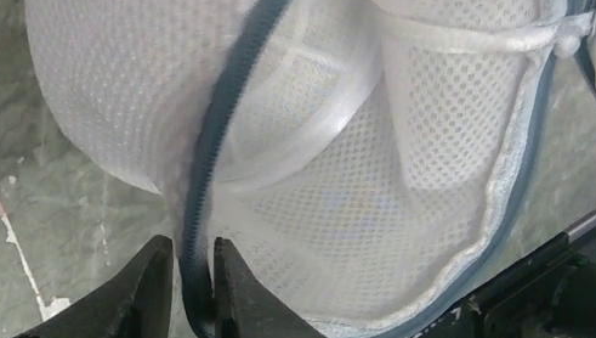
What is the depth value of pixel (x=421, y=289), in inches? 8 inches
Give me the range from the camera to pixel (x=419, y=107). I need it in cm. 19 centimeters
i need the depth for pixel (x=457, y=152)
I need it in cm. 20 centimeters
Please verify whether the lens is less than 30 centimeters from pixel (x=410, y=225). Yes
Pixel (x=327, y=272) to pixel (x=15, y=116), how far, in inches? 5 inches
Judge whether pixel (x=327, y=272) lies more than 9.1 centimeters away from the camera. Yes
